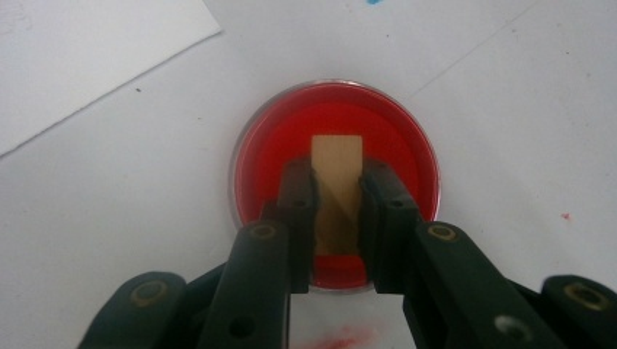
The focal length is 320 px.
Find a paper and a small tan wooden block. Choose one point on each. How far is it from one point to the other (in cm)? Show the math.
Paper: at (80, 45), depth ≈ 12.5 cm
Small tan wooden block: at (335, 149), depth ≈ 9.3 cm
Offset in the image plane ≈ 10.8 cm
Depth offset = 12.5 − 9.3 = 3.2 cm
Total distance = √(offset in the image plane² + depth offset²) = √(10.8² + 3.2²) = 11.3 cm
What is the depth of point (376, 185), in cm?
8.3
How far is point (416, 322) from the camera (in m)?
0.07
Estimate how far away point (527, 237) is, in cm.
13.7
